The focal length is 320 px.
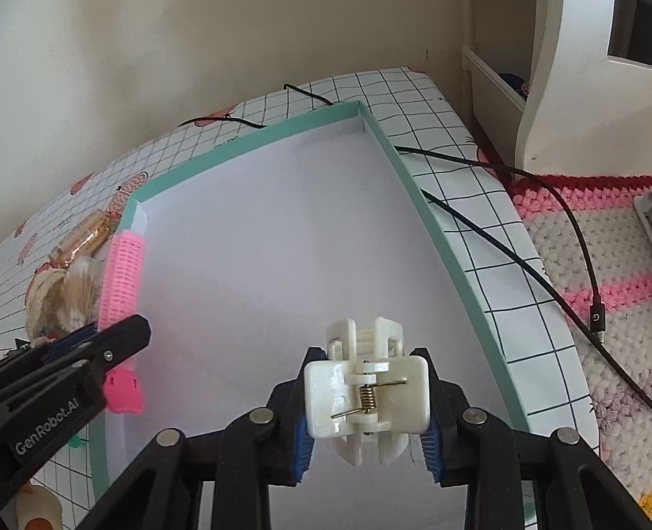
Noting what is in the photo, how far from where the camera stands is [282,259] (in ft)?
0.649

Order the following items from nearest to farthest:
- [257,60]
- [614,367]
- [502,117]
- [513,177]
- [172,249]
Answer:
[614,367]
[513,177]
[172,249]
[502,117]
[257,60]

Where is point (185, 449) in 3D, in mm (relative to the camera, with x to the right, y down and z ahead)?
(-38, 46, 65)

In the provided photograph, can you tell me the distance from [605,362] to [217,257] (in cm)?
25.6

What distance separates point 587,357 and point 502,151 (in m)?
0.289

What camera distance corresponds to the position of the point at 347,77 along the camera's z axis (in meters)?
0.340

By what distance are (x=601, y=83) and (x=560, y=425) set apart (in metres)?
0.203

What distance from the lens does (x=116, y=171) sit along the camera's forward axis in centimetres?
38.0

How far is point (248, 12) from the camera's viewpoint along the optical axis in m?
0.319

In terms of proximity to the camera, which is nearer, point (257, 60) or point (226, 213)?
point (226, 213)

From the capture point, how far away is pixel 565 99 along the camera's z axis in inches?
5.13

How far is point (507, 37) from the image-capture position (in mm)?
301

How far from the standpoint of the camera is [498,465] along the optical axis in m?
0.052

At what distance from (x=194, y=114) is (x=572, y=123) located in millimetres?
501

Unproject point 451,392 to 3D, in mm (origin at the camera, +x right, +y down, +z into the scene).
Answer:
(36, 38, 82)

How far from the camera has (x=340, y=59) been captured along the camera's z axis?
385mm

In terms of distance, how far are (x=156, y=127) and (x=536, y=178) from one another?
542 mm

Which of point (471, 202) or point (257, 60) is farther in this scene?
point (257, 60)

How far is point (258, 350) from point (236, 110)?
1.050 feet

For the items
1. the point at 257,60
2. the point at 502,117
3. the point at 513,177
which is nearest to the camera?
the point at 513,177

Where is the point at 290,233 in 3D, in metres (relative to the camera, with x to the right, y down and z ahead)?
(-0.024, -0.021, 0.208)

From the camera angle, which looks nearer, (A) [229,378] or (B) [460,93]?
(A) [229,378]

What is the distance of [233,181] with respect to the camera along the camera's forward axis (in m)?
0.260
